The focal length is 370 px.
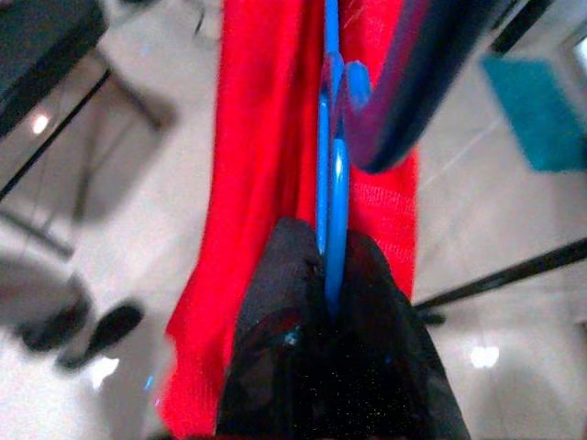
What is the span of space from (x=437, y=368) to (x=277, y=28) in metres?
0.109

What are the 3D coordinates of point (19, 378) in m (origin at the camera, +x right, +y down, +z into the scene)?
(-0.509, 0.303, 0.679)

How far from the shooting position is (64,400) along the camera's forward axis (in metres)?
0.678

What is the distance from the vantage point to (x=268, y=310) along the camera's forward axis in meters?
0.062

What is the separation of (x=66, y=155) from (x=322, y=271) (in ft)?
3.194

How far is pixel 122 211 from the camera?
837 millimetres

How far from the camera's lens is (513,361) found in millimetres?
888

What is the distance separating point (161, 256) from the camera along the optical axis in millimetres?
814

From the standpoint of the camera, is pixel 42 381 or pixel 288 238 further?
pixel 42 381

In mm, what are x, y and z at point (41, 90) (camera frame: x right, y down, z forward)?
(-405, -202, 587)

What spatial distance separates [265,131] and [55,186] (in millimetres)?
889

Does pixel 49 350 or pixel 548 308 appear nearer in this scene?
pixel 49 350

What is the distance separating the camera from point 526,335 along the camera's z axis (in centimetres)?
92.5

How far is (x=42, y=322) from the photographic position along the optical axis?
1.435ft

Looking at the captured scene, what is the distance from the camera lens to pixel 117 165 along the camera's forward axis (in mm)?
876

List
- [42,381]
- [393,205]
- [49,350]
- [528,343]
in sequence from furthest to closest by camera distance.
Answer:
1. [528,343]
2. [42,381]
3. [49,350]
4. [393,205]

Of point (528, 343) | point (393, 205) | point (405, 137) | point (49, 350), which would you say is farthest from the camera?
point (528, 343)

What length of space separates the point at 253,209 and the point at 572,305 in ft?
3.887

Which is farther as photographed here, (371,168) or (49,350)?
(49,350)

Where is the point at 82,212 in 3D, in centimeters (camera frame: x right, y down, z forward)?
(-47.5, -0.7, 82.0)

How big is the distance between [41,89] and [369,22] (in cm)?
65.1

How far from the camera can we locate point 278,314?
0.199ft

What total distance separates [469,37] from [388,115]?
16 mm
